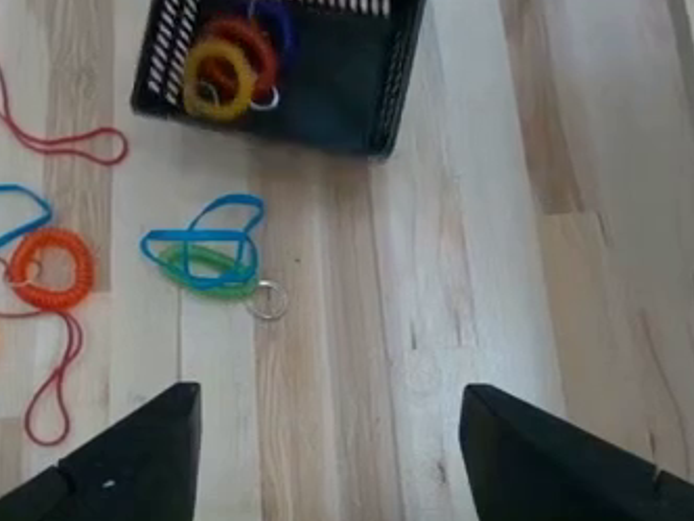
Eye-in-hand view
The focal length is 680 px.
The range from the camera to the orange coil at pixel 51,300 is 41.4cm.
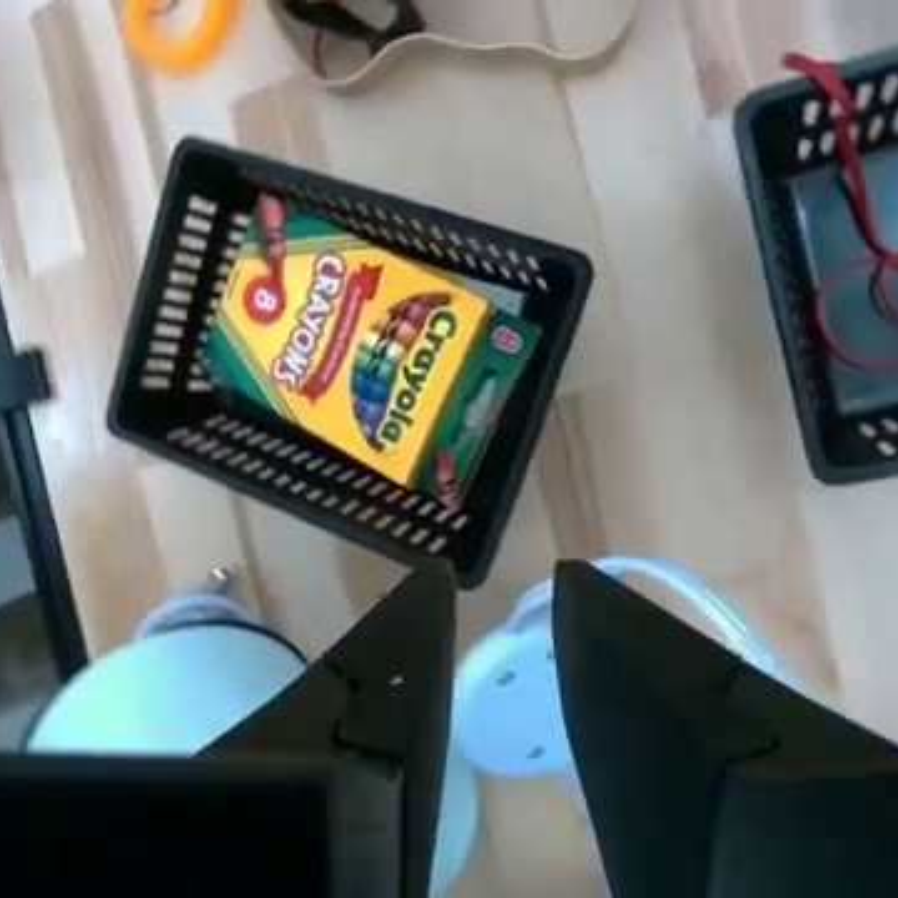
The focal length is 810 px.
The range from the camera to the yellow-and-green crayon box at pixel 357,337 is 28.8cm.
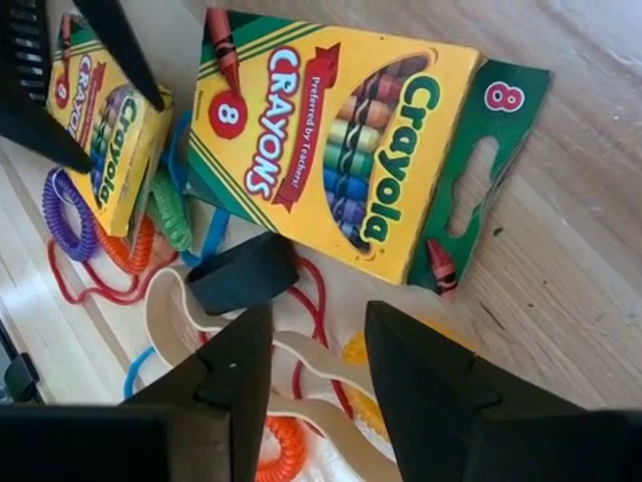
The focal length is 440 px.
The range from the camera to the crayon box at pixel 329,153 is 14.0cm.
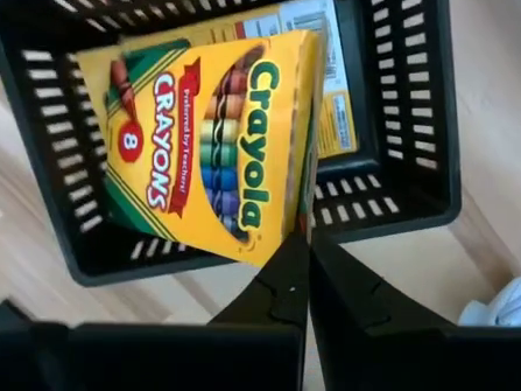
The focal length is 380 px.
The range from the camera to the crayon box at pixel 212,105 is 12.3cm.
